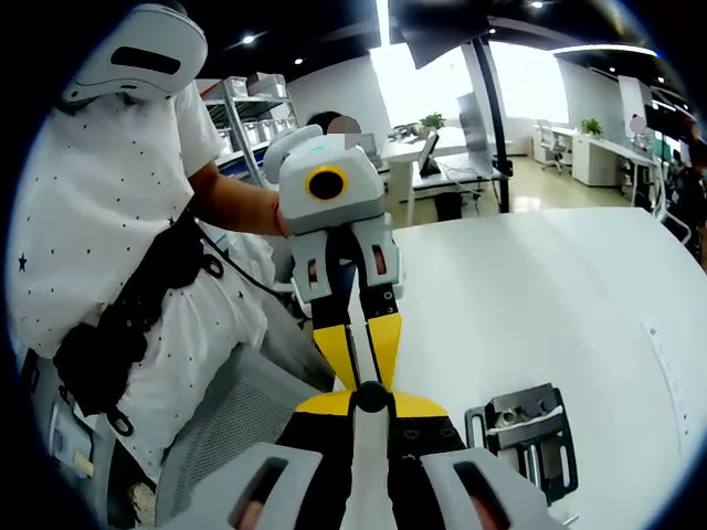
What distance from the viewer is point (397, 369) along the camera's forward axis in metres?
0.325

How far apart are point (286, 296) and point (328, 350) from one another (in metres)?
0.901

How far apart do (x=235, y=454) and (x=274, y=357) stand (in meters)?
0.166

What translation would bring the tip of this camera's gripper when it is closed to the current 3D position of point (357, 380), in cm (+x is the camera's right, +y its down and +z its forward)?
(-0.8, -0.2, 0.3)

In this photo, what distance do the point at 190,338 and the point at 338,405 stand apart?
18.3 cm

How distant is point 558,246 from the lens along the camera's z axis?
1.348 ft

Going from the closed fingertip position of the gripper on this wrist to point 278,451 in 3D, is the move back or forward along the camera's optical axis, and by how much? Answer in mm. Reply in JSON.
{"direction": "back", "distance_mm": 74}

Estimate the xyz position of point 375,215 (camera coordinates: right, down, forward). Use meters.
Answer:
(0.008, -0.050, 0.180)

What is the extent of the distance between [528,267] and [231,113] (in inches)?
84.61

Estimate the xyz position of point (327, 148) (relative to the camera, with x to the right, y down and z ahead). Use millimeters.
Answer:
(-24, -85, 133)

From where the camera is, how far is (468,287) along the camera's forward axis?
0.409 metres

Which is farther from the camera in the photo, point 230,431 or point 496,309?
point 496,309

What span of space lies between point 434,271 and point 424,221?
1.906 meters

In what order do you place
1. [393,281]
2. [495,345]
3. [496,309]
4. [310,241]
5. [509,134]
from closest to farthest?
[393,281] → [310,241] → [495,345] → [496,309] → [509,134]

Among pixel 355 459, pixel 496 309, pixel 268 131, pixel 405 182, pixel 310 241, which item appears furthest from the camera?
pixel 405 182

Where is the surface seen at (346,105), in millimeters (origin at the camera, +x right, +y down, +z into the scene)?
(-337, -3148, 3362)

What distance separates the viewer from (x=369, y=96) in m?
3.199

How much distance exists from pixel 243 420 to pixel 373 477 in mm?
175

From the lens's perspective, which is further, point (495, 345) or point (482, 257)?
point (482, 257)

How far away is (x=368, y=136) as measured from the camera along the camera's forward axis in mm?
3154

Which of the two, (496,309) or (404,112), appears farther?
(404,112)

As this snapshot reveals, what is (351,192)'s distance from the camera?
155mm

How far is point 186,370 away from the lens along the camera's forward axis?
0.163 metres

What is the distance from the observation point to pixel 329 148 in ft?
0.437

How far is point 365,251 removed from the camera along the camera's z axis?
0.553ft

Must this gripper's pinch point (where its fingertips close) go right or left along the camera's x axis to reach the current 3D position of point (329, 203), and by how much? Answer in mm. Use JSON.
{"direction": "left", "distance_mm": 29}

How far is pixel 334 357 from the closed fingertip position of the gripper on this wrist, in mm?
28
